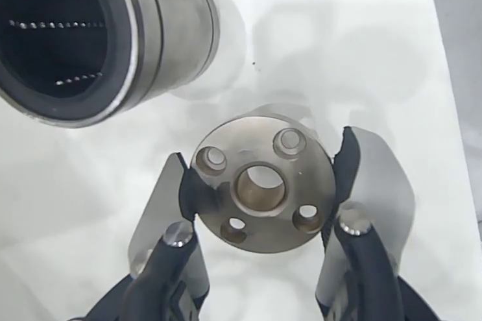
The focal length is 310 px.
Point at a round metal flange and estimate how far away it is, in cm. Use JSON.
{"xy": [266, 151], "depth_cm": 10.7}
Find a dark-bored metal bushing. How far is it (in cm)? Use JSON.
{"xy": [79, 25], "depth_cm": 10.2}
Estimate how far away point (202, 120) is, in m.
0.148
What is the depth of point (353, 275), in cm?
7.6
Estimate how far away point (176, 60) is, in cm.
9.4
